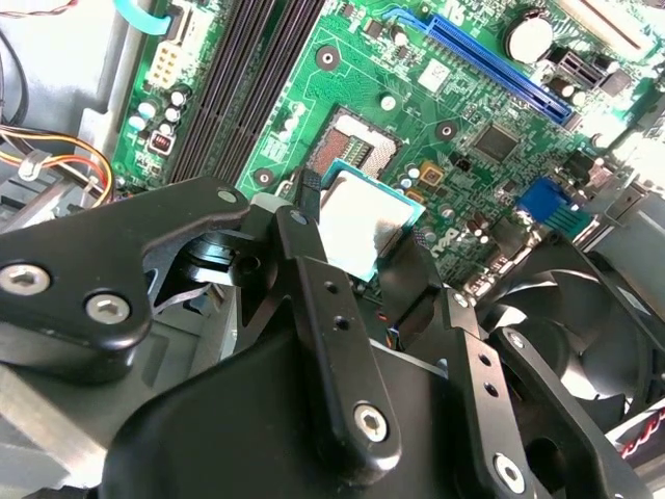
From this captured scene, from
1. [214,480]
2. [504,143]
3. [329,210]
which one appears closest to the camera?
[214,480]

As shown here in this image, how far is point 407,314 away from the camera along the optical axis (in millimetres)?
133

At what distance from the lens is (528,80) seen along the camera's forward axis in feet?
0.67

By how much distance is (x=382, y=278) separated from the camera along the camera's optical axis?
0.15 m

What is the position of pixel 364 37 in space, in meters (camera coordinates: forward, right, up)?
(0.198, 0.016, 0.101)

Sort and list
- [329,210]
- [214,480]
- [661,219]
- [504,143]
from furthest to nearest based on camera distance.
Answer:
[504,143]
[661,219]
[329,210]
[214,480]

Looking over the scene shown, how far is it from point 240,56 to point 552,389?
7.44 inches

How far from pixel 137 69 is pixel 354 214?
0.15 metres

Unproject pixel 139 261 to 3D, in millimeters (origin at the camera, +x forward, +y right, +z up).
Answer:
(74, -35, -3)

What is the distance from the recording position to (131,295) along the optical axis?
0.07 metres

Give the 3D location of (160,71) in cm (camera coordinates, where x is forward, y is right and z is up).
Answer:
(19.5, -8.2, 8.4)

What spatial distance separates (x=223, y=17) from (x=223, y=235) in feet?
0.46

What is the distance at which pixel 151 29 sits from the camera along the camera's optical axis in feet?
0.53

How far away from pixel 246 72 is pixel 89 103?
0.10 meters

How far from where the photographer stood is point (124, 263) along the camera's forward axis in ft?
0.24

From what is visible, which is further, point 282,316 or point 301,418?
point 282,316

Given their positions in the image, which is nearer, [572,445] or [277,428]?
[277,428]

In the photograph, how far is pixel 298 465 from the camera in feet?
0.19

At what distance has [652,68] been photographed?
0.21 meters

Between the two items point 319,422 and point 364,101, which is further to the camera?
point 364,101

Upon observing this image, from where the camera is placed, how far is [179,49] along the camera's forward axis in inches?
7.54

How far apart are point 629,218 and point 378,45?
154 mm

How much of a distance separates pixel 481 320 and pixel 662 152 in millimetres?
125
